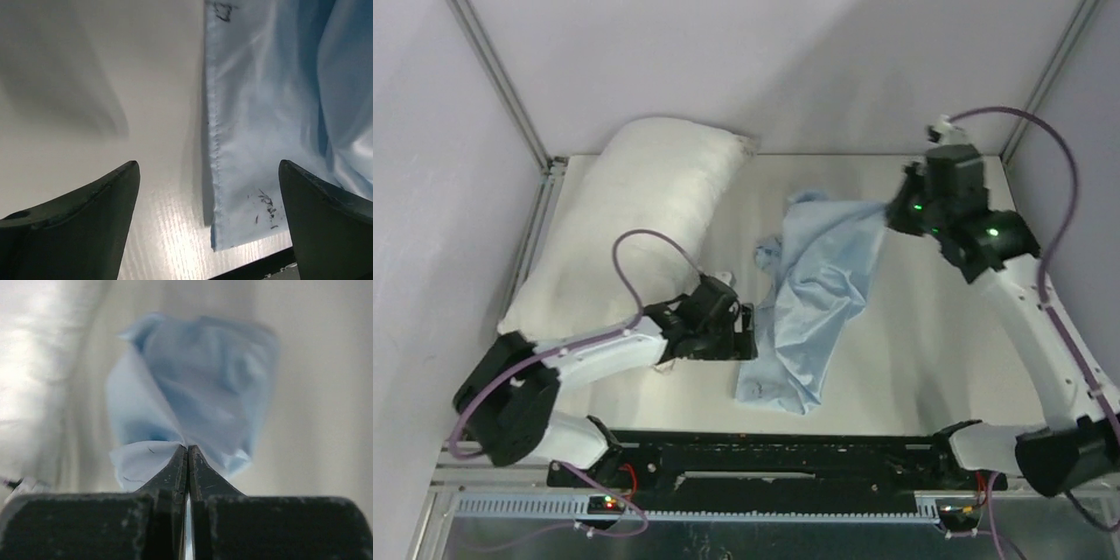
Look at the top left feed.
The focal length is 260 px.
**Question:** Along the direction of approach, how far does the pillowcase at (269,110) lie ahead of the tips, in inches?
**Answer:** about 1.8in

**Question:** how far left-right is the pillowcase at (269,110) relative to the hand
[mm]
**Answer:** 42mm to the right

